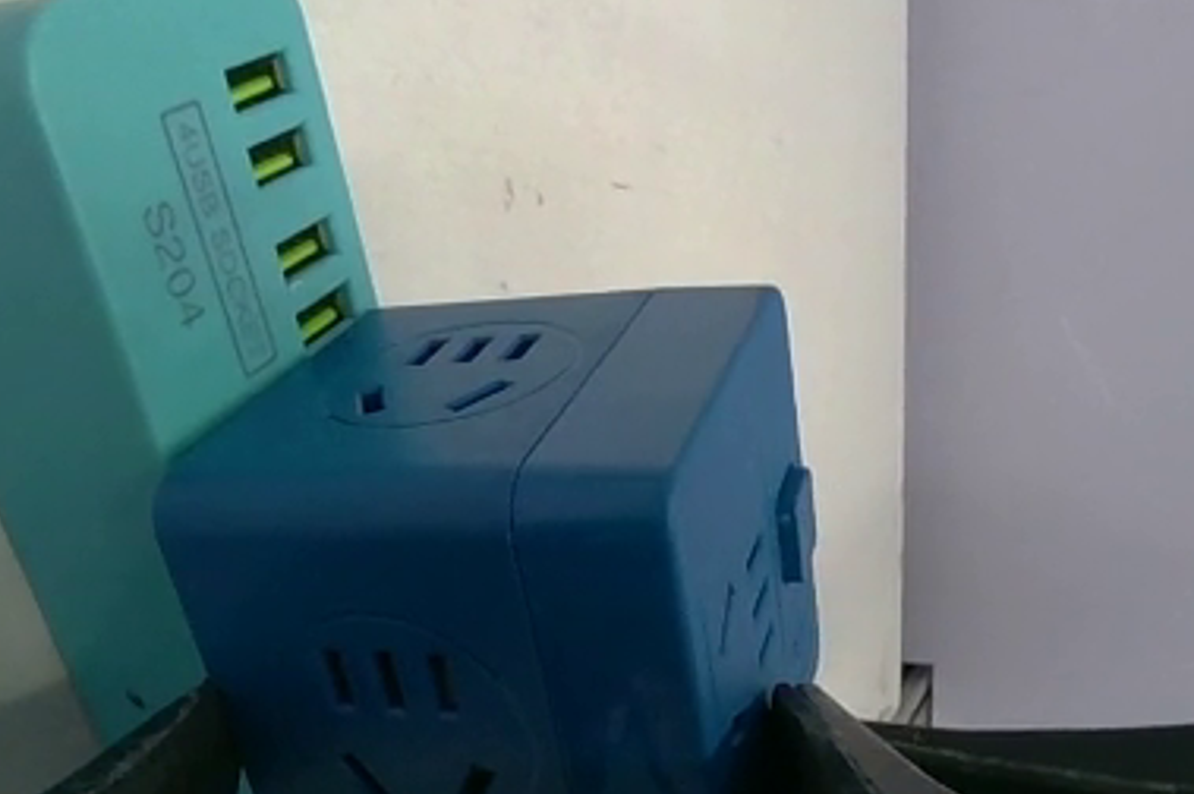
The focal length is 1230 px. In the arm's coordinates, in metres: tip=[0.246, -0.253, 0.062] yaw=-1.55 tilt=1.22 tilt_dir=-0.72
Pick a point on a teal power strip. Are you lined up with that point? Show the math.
Teal power strip: at (96, 171)
Where the gripper would land, going straight down: (130, 657)
Error right in the picture ≈ -0.036 m
Error up in the picture ≈ 0.060 m
Picture right, in the arm's axes = (cos(yaw), sin(yaw)) = (cos(-1.55), sin(-1.55)) = (0.021, -1.000)
Picture up, in the arm's axes = (-sin(yaw), cos(yaw)) = (1.000, 0.021)
Move = error right · picture right + error up · picture up = -0.036 · (0.021, -1.000) + 0.060 · (1.000, 0.021) = (0.059, 0.037) m
Target = tip + move = (0.246, -0.253) + (0.059, 0.037) = (0.305, -0.216) m
Length of the move = √(0.059² + 0.037²) = 0.070 m
Lined up (within 0.02 m)? 0.070 ≥ 0.02, so no
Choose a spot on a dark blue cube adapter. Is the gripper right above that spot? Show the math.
Dark blue cube adapter: at (496, 559)
Where the gripper would land, going straight down: (130, 657)
Error right in the picture ≈ -0.027 m (as if seen from straight overhead; perspective puts the point's pixel right of the landing spot)
Error up in the picture ≈ 0.021 m
Picture right, in the arm's axes = (cos(yaw), sin(yaw)) = (cos(-1.55), sin(-1.55)) = (0.021, -1.000)
Picture up, in the arm's axes = (-sin(yaw), cos(yaw)) = (1.000, 0.021)
Move = error right · picture right + error up · picture up = -0.027 · (0.021, -1.000) + 0.021 · (1.000, 0.021) = (0.020, 0.027) m
Target = tip + move = (0.246, -0.253) + (0.020, 0.027) = (0.266, -0.226) m
Length of the move = √(0.020² + 0.027²) = 0.034 m
Lined up (within 0.02 m)? 0.034 ≥ 0.02, so no
